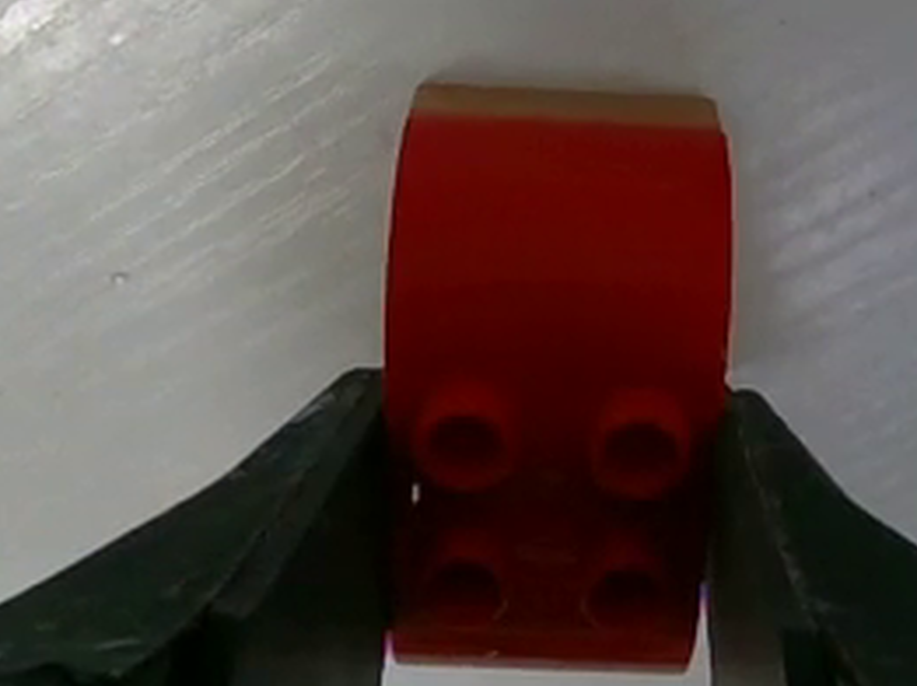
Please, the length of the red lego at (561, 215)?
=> Roughly 5.8 cm.
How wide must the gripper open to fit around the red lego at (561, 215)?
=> Roughly 3.1 cm.
